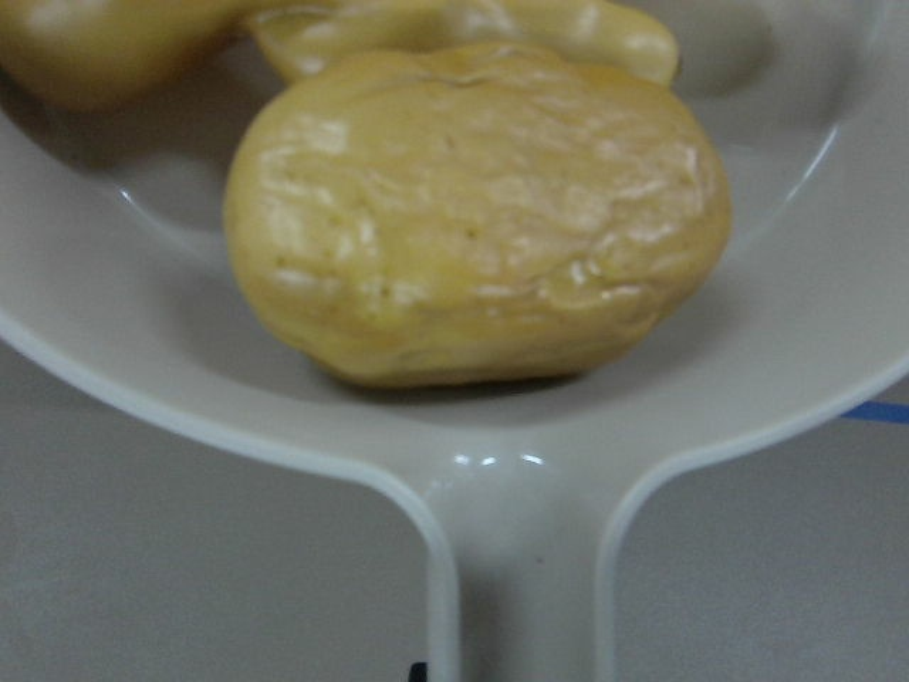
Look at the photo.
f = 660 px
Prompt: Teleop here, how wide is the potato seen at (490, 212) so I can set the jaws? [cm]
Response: 6

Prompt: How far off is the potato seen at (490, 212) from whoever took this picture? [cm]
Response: 10

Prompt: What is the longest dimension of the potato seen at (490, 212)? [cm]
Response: 10

